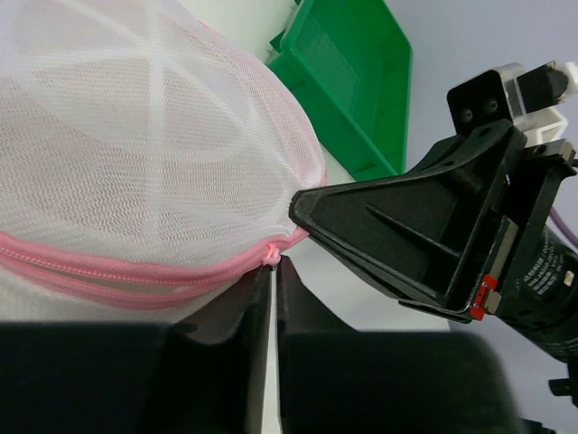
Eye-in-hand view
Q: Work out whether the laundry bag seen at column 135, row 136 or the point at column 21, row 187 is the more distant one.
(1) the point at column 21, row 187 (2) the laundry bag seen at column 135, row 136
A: (2) the laundry bag seen at column 135, row 136
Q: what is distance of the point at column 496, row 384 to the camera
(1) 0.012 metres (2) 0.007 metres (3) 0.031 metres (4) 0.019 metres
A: (3) 0.031 metres
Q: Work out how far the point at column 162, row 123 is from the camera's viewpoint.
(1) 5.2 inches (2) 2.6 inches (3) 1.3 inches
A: (1) 5.2 inches
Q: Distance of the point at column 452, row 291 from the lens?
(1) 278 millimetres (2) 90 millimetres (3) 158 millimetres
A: (3) 158 millimetres
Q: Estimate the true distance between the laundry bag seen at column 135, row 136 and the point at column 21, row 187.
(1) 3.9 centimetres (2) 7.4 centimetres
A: (1) 3.9 centimetres
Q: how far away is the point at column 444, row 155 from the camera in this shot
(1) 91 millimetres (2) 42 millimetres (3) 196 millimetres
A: (3) 196 millimetres
